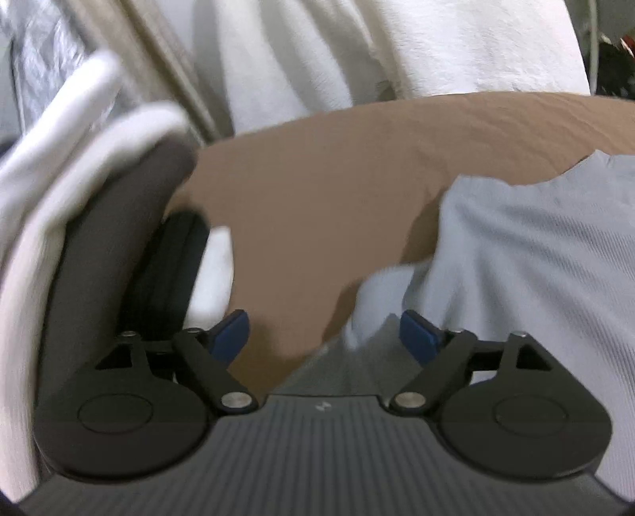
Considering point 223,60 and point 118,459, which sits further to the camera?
point 223,60

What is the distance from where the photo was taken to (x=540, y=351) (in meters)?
0.08

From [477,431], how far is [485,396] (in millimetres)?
14

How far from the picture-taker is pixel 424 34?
341 millimetres

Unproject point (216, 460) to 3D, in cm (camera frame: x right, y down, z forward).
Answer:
(-2.0, 3.6, 4.4)

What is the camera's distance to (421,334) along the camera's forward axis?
4.76 inches

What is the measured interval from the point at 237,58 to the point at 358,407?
2.102ft

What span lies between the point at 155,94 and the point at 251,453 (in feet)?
3.27

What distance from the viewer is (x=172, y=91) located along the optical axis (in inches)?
28.74

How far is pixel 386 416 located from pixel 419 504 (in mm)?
25

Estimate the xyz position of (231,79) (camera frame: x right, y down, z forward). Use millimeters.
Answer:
(-190, -390, 514)

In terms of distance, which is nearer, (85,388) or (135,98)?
(85,388)

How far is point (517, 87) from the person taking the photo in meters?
0.36

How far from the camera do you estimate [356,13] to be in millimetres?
323

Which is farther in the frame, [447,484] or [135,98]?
[135,98]

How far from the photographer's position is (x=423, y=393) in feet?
0.22

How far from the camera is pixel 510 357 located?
0.252ft
